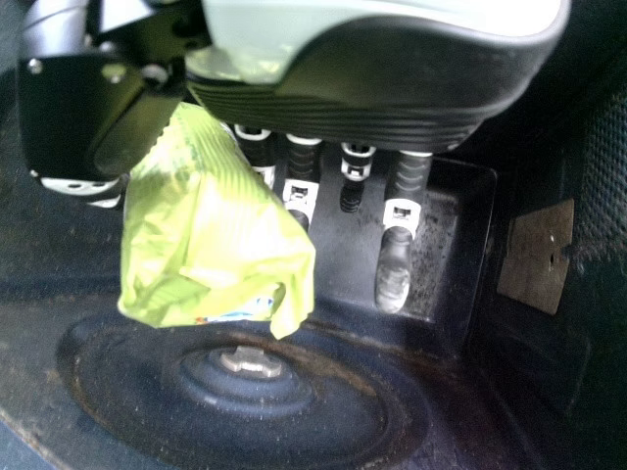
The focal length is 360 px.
[INFO] farther object (point x=58, y=257 | the oven floor at pixel x=128, y=376): point x=58, y=257
[INFO] farther object (the raised hub at pixel x=249, y=364 | point x=579, y=136): raised hub at pixel x=249, y=364
[INFO] farther object (point x=548, y=441 | point x=401, y=399): point x=401, y=399
